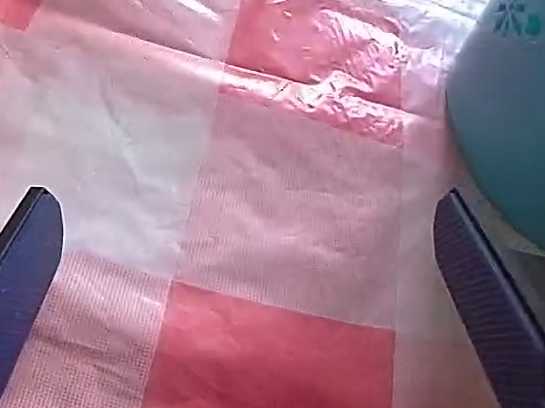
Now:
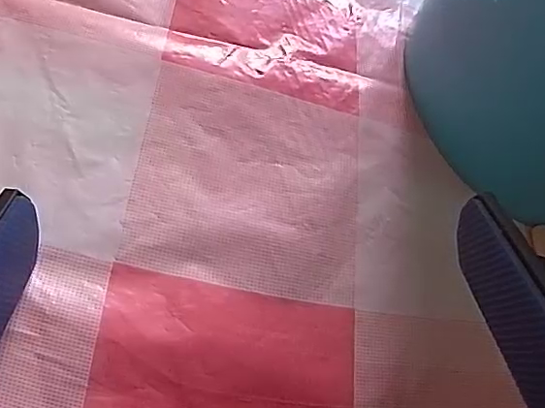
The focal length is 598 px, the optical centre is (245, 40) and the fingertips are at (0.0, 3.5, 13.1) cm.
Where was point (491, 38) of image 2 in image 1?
[528, 77]
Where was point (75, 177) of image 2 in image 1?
[135, 200]
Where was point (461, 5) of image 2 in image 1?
[499, 45]
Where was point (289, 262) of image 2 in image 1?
[335, 285]
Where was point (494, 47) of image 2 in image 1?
[532, 87]
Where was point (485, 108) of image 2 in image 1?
[521, 143]
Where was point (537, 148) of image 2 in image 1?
out of view
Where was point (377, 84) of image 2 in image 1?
[420, 120]
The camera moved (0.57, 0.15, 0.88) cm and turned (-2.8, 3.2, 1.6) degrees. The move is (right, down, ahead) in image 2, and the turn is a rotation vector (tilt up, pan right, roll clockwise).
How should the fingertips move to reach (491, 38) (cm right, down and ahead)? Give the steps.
Same point in image 1: (528, 77)
Lens distortion: too large to triangulate
Estimated depth ≈ 14.3 cm
Right of the camera ≈ 6.3 cm
Down from the camera ≈ -0.1 cm
From the fingertips = (right, down, depth) − fingertips = (6.3, -0.1, 14.3) − (0.0, 3.5, 13.1) = (6.3, -3.6, 1.2) cm
Between the fingers? no
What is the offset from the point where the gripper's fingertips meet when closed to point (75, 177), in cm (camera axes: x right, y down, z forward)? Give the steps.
Same point in image 1: (135, 200)
Lens distortion: too large to triangulate
Estimated depth ≈ 13.0 cm
Right of the camera ≈ -3.9 cm
Down from the camera ≈ 3.1 cm
From the fingertips = (right, down, depth) − fingertips = (-3.9, 3.1, 13.0) − (0.0, 3.5, 13.1) = (-3.9, -0.4, -0.1) cm
Between the fingers? maybe
